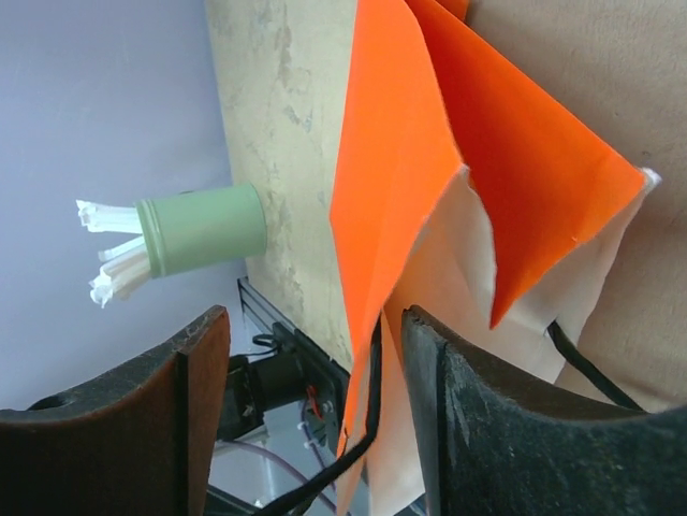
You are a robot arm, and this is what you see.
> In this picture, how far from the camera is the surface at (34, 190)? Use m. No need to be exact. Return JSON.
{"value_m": 0.65}
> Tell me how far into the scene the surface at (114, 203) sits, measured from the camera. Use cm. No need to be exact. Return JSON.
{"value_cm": 70}
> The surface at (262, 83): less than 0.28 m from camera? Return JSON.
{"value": false}
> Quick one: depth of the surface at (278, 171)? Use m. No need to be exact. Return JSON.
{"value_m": 0.54}
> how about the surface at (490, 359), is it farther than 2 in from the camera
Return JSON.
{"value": true}
